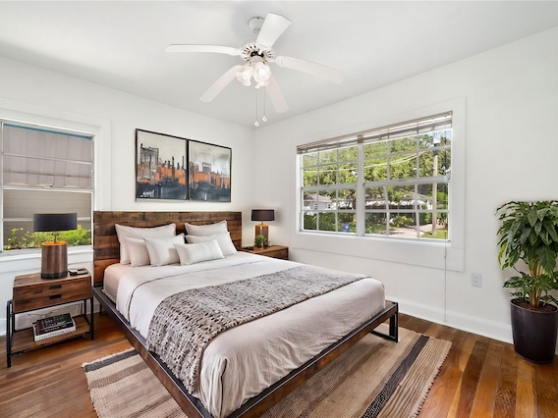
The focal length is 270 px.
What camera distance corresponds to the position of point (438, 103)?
9.88ft

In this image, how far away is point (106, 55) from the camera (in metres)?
2.57

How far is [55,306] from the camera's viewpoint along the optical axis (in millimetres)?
2609

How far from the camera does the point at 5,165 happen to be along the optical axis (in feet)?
8.69

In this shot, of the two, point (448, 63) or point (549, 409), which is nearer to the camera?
point (549, 409)

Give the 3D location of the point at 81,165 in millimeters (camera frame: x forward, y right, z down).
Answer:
(3128, -2399, -529)

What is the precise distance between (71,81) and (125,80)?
22.8 inches

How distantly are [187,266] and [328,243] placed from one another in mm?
2060

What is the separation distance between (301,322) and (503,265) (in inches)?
82.9

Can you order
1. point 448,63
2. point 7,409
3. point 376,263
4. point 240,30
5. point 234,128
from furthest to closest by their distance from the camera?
point 234,128 → point 376,263 → point 448,63 → point 240,30 → point 7,409

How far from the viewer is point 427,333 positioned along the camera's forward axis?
2790 mm

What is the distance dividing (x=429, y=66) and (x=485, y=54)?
47cm

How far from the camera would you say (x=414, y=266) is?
3.23 m

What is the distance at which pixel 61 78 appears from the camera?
291 centimetres

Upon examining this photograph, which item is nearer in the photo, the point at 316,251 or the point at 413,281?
the point at 413,281

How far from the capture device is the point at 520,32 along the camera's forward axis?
8.03ft

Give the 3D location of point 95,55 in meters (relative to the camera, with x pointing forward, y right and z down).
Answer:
(2.57, -1.82, -1.52)

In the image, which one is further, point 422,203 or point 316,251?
point 316,251

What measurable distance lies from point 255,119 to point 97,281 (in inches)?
128

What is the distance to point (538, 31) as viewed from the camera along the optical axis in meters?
2.45

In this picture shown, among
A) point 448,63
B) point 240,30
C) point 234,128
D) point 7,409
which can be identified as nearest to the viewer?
point 7,409

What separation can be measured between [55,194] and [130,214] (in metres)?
0.80

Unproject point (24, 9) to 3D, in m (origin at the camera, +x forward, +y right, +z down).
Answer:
(1.96, -1.96, -1.53)
